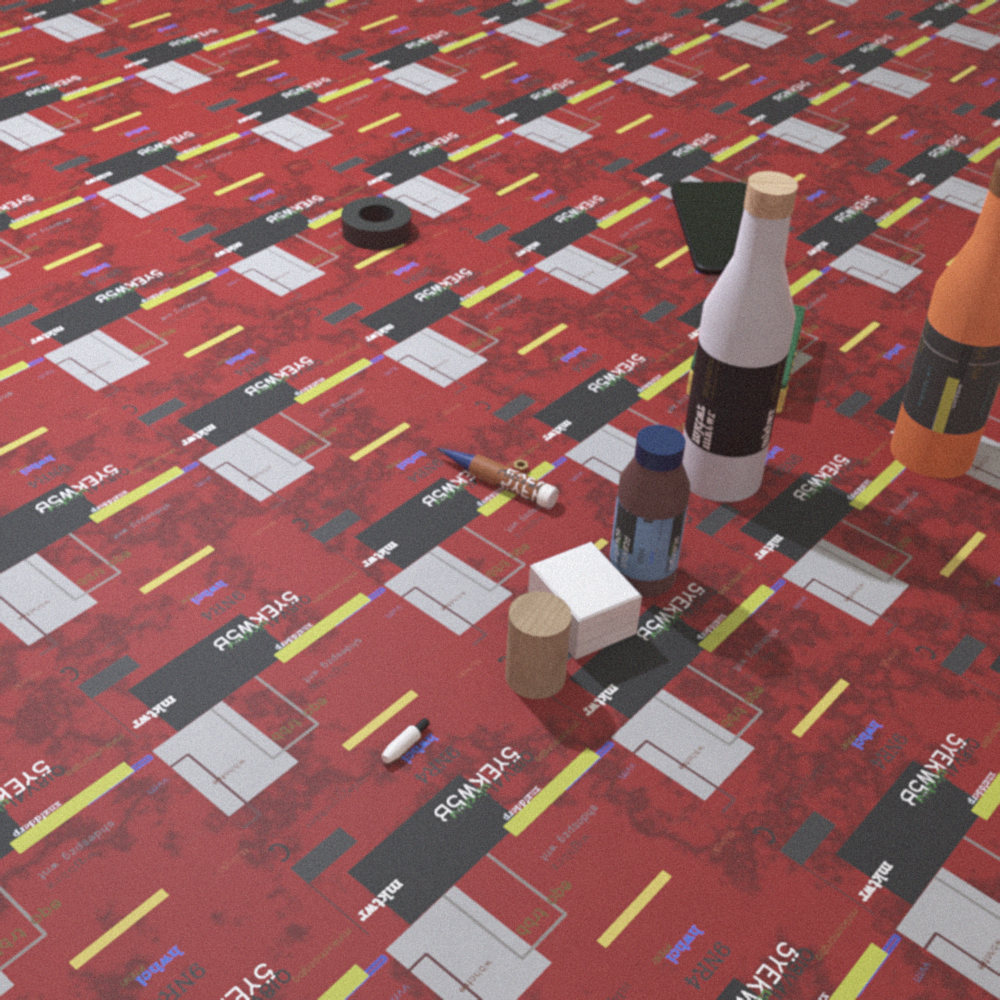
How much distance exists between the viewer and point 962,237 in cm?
126.2

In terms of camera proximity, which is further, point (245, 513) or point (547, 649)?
point (245, 513)

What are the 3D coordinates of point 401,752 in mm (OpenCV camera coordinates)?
(-56, 143, 777)

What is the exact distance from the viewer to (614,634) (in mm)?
848

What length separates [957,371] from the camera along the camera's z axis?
933 mm

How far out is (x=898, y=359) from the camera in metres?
1.106

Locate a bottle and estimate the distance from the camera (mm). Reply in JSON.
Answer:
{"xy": [651, 511], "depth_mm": 839}

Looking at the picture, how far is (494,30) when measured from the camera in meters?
1.592

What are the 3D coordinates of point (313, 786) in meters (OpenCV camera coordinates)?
(-0.104, 0.160, 0.763)

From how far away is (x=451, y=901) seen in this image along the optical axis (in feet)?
2.332

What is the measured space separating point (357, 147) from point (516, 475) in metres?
0.543

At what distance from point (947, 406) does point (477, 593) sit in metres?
0.356

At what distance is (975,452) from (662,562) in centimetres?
28.1

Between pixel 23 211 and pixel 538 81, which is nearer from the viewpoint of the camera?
pixel 23 211

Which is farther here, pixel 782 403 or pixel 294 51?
pixel 294 51

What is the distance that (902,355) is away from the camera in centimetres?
111.1

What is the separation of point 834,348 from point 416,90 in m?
0.590

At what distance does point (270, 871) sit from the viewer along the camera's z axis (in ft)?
2.364
